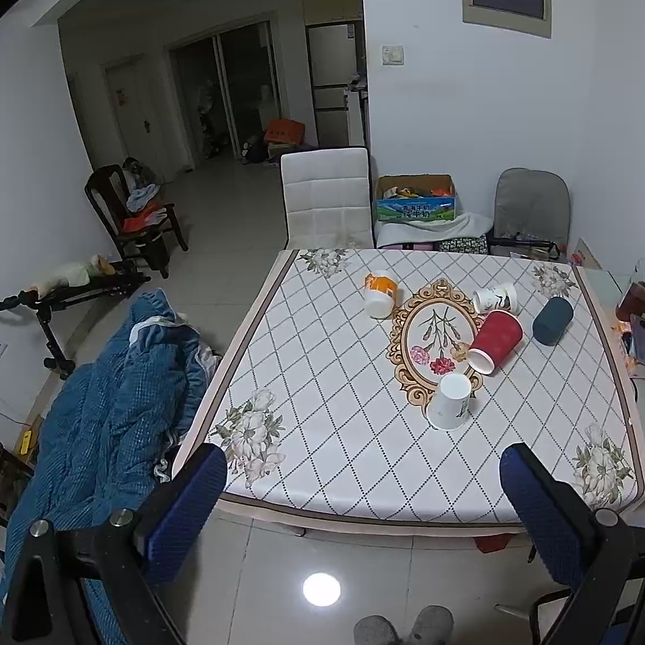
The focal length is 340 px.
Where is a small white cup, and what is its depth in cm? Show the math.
Location: (449, 403)
Edges: (431, 398), (468, 403)
Size in the image = √((468 − 431)² + (403 − 398)²) = 37 px
Physical size ≈ 6.1 cm
Distance = focal length × physical size / size in the image = 340 × 6.1 / 37 = 56.1 cm
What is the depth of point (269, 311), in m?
0.789
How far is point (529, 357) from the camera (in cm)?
64.5
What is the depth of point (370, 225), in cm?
154.7
